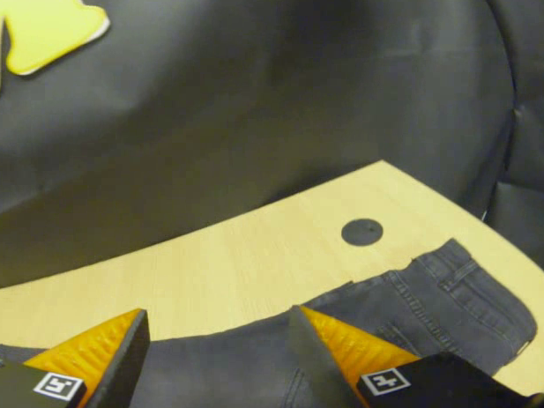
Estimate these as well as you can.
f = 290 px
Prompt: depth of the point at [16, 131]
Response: 23.4cm

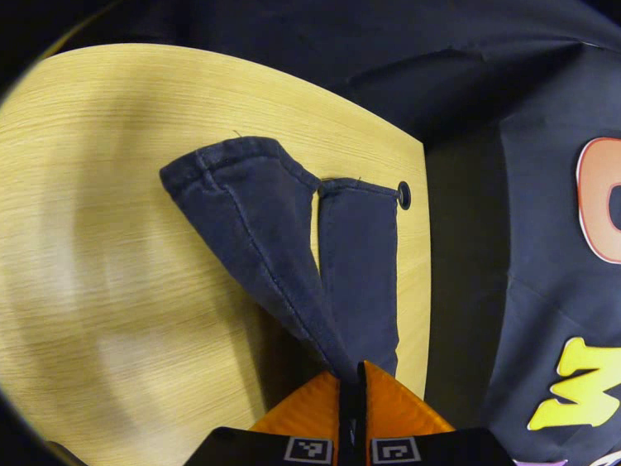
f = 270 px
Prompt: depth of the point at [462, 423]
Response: 43.8cm

